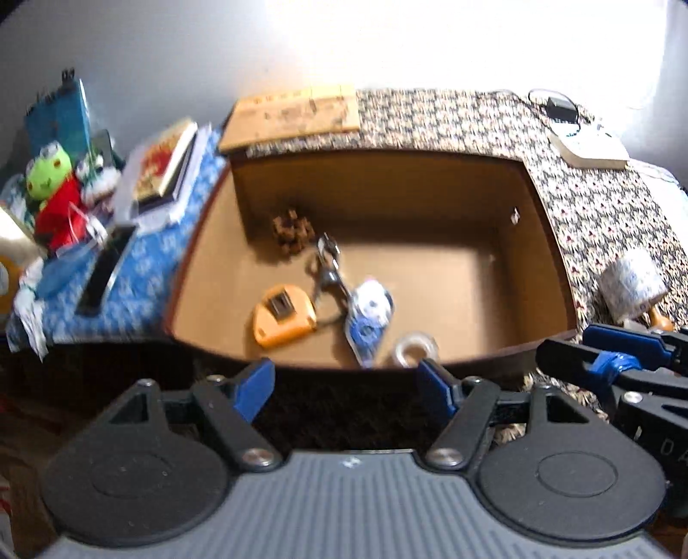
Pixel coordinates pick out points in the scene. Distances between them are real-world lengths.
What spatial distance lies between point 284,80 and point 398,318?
542 millimetres

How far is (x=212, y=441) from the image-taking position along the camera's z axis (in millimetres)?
70

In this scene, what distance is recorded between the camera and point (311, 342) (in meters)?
0.315

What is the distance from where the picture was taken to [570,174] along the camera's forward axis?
425mm

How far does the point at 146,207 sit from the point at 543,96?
2.807 ft

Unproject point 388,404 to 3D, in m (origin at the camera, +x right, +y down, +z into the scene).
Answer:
(0.032, 0.110, 0.282)

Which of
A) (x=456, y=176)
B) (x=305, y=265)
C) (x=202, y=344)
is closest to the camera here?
(x=202, y=344)

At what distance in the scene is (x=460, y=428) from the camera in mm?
71

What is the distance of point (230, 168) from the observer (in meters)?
0.310

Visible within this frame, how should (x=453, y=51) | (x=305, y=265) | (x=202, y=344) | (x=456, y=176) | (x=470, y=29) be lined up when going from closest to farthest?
(x=202, y=344)
(x=456, y=176)
(x=305, y=265)
(x=470, y=29)
(x=453, y=51)

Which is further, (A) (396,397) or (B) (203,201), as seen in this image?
(B) (203,201)

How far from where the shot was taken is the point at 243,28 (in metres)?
0.433

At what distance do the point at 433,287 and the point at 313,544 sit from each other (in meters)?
0.316

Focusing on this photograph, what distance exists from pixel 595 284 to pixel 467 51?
1.667 ft

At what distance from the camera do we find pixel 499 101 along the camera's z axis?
0.543 metres

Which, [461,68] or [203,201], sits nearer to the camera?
[203,201]

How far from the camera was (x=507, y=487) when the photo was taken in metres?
0.047

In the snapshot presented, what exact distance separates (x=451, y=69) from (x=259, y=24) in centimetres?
39.5

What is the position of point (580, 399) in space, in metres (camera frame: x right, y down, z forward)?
(0.238, 0.119, 0.260)

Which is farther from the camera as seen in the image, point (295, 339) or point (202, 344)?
point (295, 339)

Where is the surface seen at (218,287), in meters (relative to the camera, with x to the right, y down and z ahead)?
(-0.138, 0.002, 0.306)

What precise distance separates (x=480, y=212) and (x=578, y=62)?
56.1cm

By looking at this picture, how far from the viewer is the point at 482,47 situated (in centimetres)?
47.9
